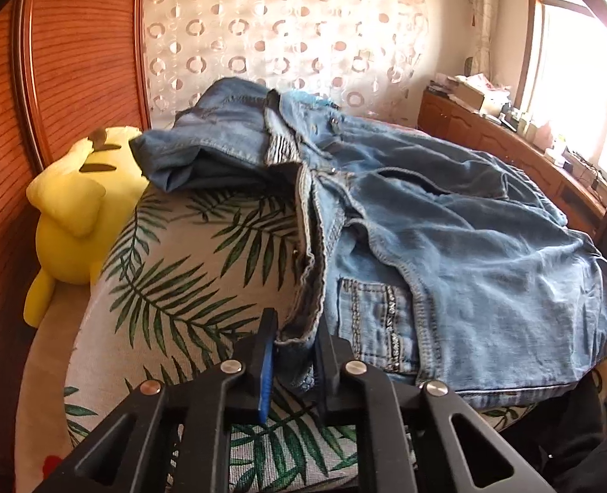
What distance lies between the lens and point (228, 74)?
63.22 inches

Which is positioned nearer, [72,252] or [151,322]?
[151,322]

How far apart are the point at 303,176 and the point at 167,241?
12.1 centimetres

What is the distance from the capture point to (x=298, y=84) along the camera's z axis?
1.759 meters

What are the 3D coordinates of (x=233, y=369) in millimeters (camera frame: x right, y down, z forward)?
(-21, 38, 73)

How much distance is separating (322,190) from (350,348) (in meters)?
0.110

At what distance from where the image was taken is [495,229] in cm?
22.8

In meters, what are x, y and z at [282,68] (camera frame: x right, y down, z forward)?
(-0.147, -1.322, 1.650)

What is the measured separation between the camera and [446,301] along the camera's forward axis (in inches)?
6.16

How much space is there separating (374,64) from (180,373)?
7.319 ft

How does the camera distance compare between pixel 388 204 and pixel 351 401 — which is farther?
pixel 388 204

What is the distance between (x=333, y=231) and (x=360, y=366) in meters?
0.099

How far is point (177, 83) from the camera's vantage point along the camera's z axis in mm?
1561

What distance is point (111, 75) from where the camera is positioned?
0.594 m

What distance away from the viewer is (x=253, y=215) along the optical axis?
0.224 m

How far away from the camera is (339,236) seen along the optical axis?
17.4cm

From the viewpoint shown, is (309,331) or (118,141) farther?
(118,141)

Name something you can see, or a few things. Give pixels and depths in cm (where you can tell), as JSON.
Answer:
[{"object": "yellow plush toy", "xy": [78, 205], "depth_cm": 30.0}, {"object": "wooden wardrobe", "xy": [9, 136]}]
